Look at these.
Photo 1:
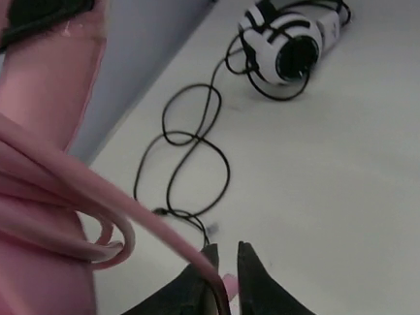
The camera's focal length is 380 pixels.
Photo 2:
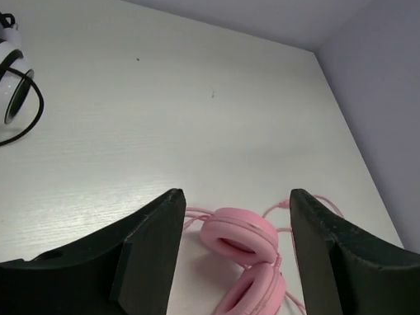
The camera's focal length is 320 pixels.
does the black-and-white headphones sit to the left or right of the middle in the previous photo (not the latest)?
Right

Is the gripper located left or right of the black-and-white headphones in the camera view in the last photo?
Right

